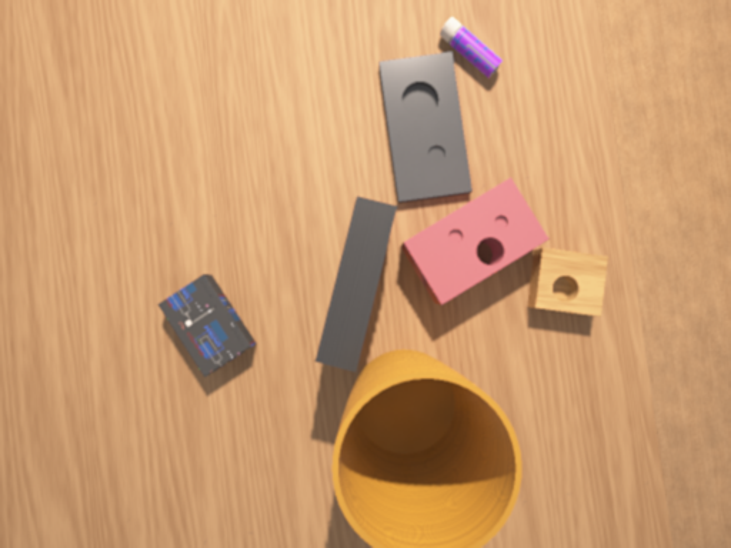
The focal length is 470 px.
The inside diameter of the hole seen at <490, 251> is 2.8 cm.
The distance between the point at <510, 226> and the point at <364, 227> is 15.0 cm.
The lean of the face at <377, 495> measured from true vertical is 2 degrees.
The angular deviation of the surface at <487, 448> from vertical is 2 degrees.
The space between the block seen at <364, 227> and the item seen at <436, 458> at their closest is 0.8 cm.
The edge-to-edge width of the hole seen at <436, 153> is 1.9 cm.
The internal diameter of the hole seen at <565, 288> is 2.7 cm.
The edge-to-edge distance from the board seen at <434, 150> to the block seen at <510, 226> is 0.9 cm.
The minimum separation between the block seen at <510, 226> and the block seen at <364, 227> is 1.5 cm.
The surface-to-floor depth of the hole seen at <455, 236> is 0.4 cm.
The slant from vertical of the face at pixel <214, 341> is 90 degrees.
